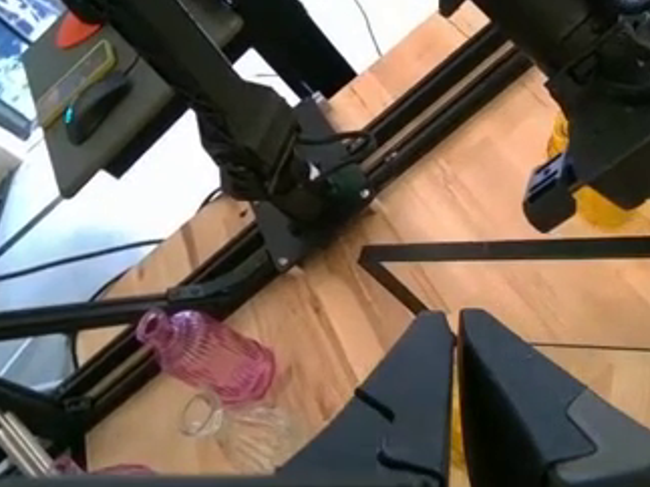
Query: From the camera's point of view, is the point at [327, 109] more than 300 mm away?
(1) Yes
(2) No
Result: 1
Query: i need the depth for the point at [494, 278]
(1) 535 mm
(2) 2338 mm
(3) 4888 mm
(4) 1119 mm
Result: 1
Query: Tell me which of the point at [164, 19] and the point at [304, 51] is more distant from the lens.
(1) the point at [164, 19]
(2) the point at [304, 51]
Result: 2
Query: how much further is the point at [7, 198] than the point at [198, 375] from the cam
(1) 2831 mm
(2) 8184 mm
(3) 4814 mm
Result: 1
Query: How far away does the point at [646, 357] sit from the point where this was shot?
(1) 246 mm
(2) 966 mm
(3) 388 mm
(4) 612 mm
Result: 3
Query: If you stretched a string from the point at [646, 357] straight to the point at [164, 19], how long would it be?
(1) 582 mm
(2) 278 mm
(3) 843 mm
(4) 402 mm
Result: 4
